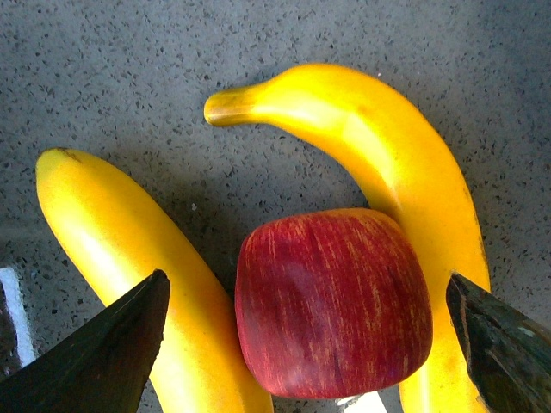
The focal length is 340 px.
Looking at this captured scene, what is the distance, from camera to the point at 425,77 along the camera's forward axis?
0.188 m

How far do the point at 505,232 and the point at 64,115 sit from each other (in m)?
0.232

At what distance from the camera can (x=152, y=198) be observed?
0.165m

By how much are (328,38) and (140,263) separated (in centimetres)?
14.9

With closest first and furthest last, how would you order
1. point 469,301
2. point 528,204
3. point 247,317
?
1. point 469,301
2. point 247,317
3. point 528,204

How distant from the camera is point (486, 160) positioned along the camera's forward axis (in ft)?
0.607

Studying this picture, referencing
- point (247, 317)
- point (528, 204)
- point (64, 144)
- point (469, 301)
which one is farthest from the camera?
point (528, 204)

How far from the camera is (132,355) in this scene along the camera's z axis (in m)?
0.078

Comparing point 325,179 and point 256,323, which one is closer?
point 256,323

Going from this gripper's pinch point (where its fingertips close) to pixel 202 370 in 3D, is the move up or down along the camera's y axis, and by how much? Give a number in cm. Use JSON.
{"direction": "down", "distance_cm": 3.5}

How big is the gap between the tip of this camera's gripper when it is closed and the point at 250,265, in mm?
21

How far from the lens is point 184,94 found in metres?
0.172

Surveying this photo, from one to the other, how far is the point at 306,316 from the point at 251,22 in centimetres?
15.4

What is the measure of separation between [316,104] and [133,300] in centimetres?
10.7

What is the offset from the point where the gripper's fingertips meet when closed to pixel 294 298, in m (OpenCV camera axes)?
(-0.003, 0.005, 0.001)

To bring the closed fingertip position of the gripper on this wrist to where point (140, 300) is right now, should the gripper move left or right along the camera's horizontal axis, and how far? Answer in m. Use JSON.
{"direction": "left", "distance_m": 0.042}

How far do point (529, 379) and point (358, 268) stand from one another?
4.6 cm

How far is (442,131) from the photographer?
185mm

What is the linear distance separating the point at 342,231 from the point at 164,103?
11.5 cm

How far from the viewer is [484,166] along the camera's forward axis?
7.26 inches

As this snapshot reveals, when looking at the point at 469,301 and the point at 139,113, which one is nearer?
the point at 469,301

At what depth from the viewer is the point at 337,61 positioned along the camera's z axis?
0.184m

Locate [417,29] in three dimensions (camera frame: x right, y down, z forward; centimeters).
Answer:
(8.0, -10.2, 19.1)

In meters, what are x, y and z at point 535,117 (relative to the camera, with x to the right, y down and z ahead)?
(0.147, -0.053, 0.191)

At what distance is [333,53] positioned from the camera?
184 millimetres

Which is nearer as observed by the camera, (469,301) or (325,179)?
(469,301)

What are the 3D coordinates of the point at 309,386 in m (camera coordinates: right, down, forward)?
(0.010, 0.052, 0.101)
